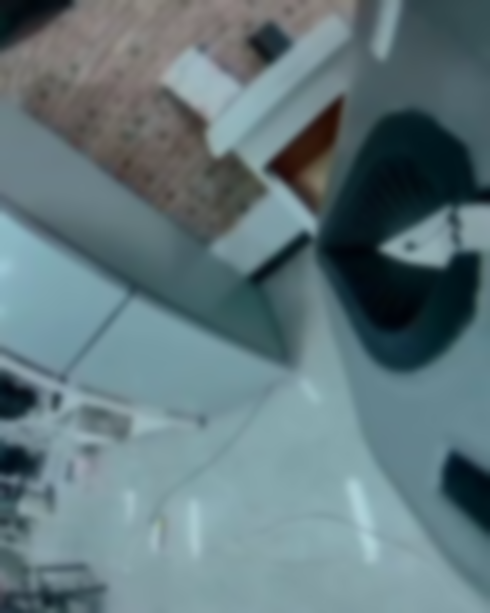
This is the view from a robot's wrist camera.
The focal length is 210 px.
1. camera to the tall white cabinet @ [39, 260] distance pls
approximately 12.2 inches
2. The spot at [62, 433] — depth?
approximately 50.0 inches
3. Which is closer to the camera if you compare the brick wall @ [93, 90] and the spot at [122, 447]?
the brick wall @ [93, 90]
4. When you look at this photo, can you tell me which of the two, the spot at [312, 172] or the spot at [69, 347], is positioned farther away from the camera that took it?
the spot at [69, 347]
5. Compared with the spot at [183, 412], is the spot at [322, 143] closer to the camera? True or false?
true
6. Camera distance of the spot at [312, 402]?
approximately 31.6 inches
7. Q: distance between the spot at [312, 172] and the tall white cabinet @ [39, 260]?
approximately 24.7 inches
